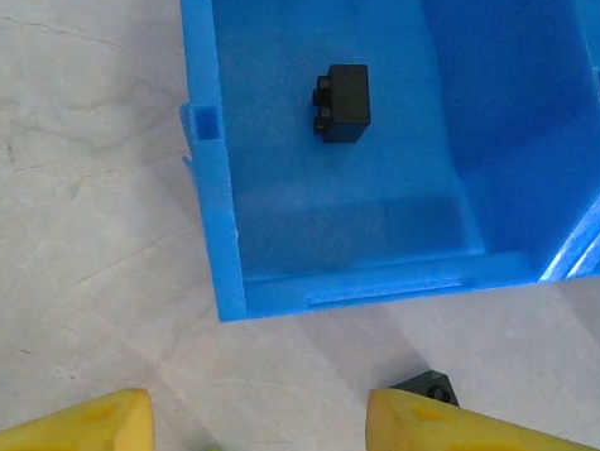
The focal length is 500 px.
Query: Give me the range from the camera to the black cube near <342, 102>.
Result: roughly 25.3 cm
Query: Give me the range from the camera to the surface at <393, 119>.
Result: roughly 29.0 cm
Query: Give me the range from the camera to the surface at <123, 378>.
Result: roughly 24.9 cm
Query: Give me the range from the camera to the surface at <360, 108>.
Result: roughly 25.4 cm
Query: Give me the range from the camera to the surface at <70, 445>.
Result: roughly 6.7 cm
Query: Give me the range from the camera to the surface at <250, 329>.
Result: roughly 26.2 cm
